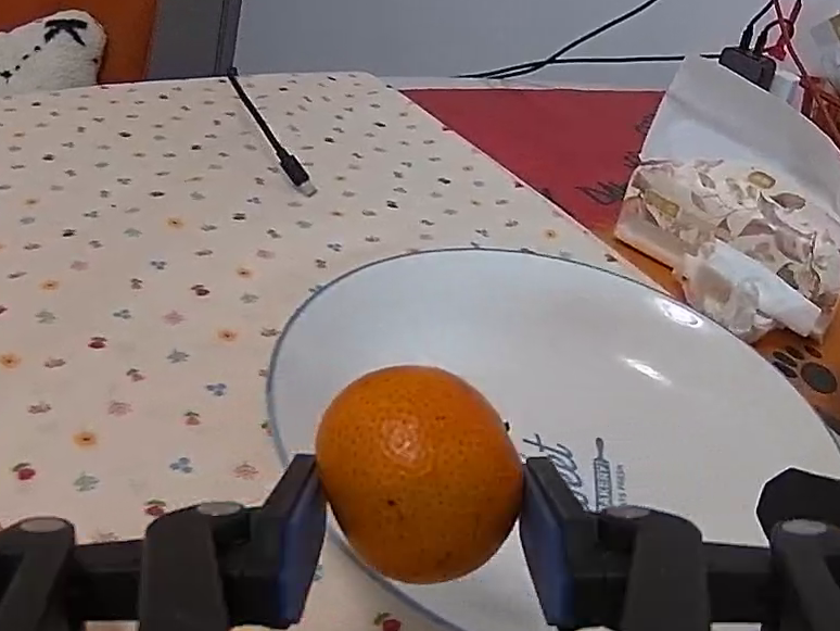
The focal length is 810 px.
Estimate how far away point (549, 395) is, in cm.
31.5
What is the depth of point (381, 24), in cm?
138.8
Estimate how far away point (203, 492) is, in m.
0.24
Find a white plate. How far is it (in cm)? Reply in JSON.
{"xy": [653, 352], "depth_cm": 32.9}
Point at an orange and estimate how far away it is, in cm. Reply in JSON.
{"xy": [420, 474], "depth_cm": 12.9}
